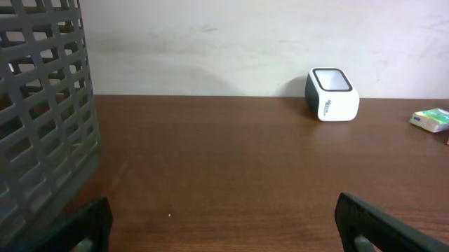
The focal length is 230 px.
Operator: Can the hand, opened 9 cm, get around the white barcode scanner at x=332, y=98? True or false?
Robot: False.
Operator: For this image, determine the depth of the white barcode scanner at x=332, y=98. (in centimeters) Tell me briefly.
Robot: Somewhere near 48.1 cm.
